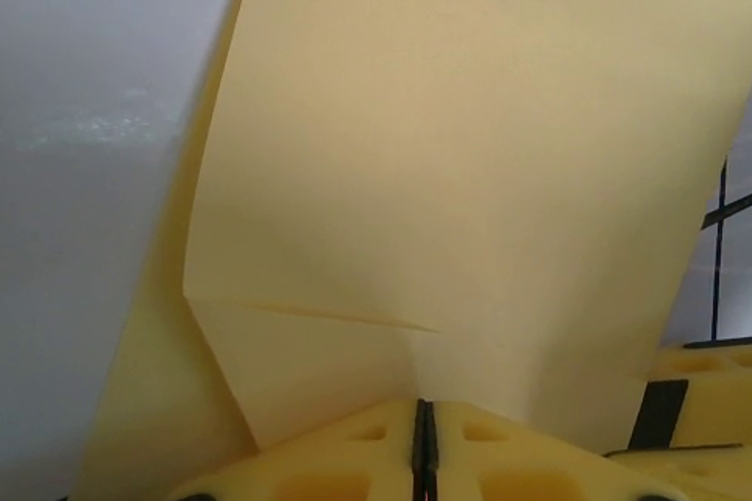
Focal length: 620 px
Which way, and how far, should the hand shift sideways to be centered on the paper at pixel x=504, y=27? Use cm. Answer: 1.3 centimetres to the right
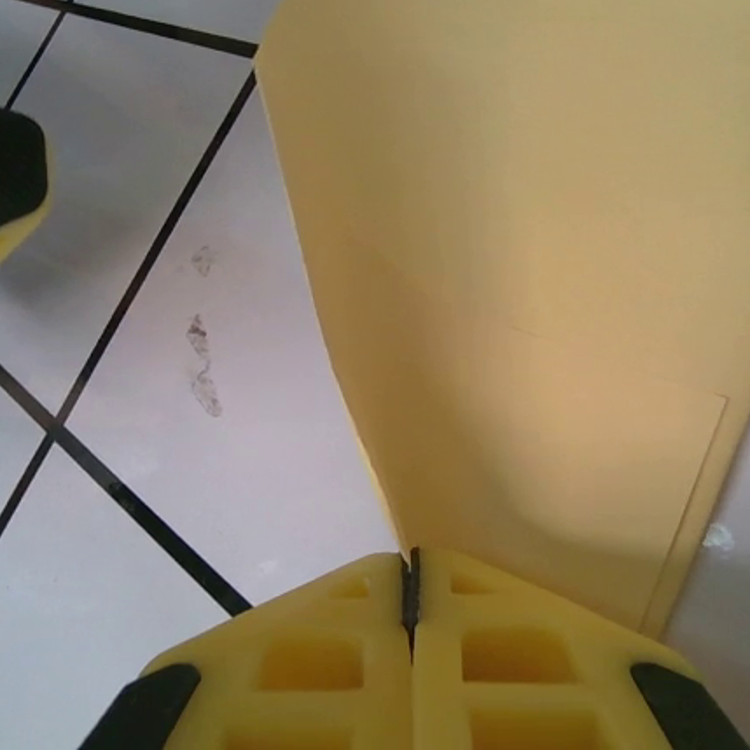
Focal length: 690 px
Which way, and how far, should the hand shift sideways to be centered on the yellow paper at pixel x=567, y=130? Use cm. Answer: 2.6 centimetres to the right
